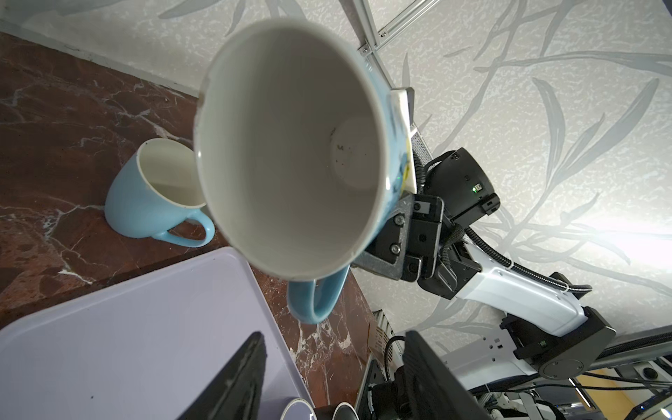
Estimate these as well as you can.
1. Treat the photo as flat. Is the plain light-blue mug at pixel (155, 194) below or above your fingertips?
above
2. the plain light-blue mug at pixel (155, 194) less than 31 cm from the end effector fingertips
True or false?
true
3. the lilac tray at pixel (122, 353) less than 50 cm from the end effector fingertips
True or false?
true
